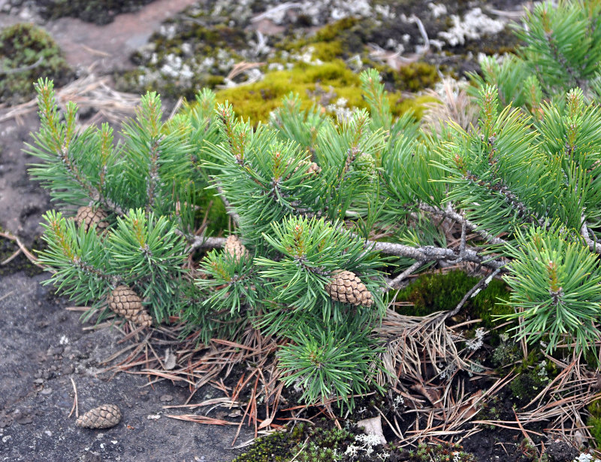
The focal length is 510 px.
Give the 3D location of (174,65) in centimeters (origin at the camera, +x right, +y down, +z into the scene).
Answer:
(-98, -128, 397)

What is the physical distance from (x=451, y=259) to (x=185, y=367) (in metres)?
1.35

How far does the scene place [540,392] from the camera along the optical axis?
81.8 inches

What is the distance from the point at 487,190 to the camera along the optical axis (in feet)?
5.67

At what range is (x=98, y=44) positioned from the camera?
425 cm

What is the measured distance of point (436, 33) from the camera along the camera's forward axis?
165 inches

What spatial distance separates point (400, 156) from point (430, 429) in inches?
44.1

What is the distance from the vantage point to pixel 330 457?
200cm

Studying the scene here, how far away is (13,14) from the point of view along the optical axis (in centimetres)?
440

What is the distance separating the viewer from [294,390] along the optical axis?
7.56 ft

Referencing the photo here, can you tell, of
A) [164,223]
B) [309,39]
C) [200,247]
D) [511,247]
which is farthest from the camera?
[309,39]

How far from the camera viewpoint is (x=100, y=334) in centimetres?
263

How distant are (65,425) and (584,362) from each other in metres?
2.20

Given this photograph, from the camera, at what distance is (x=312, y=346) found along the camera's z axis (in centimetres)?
184

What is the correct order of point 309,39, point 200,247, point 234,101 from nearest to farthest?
1. point 200,247
2. point 234,101
3. point 309,39

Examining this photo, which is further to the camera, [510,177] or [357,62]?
[357,62]

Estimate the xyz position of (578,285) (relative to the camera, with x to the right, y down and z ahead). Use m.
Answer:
(0.86, 0.17, 1.58)

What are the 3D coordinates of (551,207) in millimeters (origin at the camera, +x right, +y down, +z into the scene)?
(878, -83, 1788)

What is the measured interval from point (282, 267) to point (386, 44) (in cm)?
300

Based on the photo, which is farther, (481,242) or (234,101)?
(234,101)

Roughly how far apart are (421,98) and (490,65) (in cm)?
99

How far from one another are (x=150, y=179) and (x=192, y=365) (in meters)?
0.91

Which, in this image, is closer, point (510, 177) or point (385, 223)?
point (510, 177)
